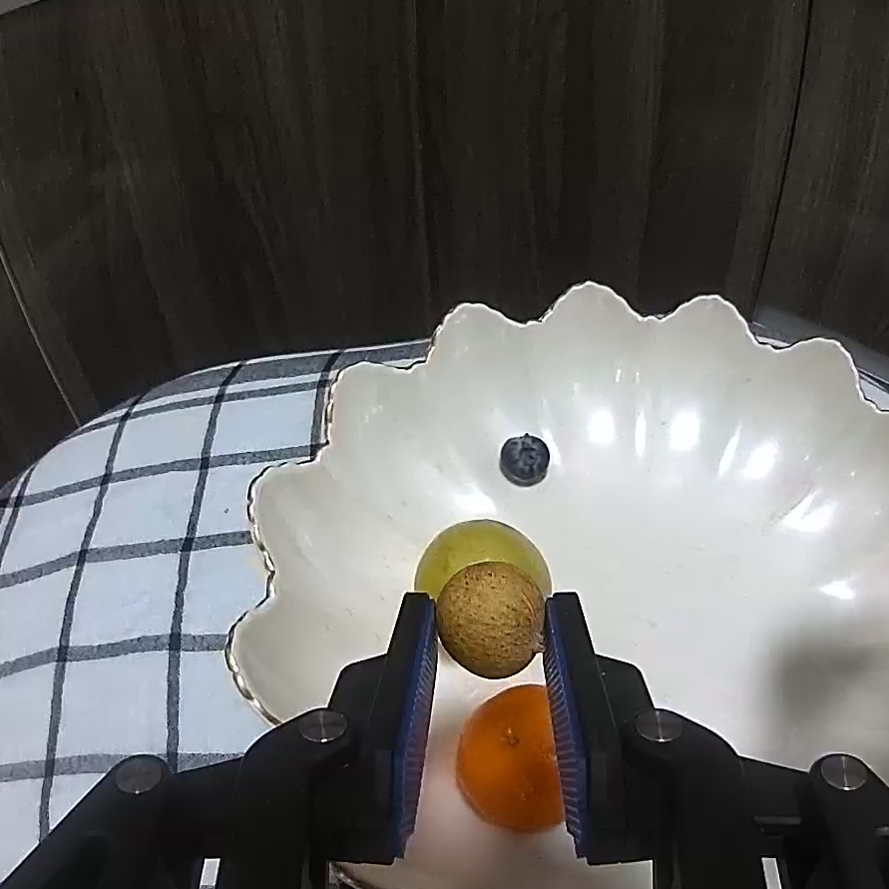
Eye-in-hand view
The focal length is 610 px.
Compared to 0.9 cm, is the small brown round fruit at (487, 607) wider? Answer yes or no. Yes.
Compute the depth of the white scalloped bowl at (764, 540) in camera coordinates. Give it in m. 0.258
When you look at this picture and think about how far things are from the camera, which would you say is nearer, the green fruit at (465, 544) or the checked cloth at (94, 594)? green fruit
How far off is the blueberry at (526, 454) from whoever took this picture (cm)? 27.7
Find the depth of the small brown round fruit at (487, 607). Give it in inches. 4.5
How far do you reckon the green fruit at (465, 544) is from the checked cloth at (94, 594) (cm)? 18.4
